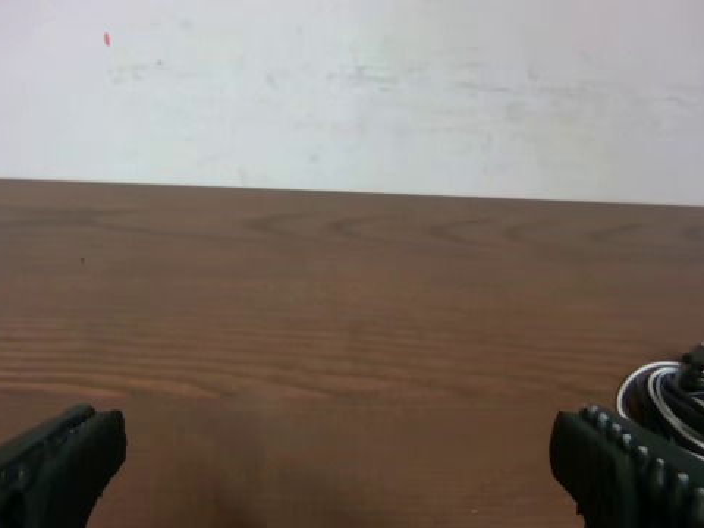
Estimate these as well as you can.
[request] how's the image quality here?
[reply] it's a bit soft and low in detail, but the scene is lit well enough to make things out.
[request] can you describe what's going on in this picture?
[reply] a mostly empty brown wood-grain surface fills much of the view, with a pale, slightly scuffed area behind it. two dark gripper fingers poke in from the bottom corners, and some coiled black and white cables sit at the right edge.
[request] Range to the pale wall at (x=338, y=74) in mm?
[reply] approx. 549 millimetres
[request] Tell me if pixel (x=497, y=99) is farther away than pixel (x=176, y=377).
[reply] yes
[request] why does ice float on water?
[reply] ice is less dense than liquid water because its molecules spread out as it freezes.
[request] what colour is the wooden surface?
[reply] reddish brown
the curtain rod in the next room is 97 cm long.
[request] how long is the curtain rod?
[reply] 97 cm
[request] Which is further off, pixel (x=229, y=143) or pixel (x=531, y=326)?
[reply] pixel (x=229, y=143)
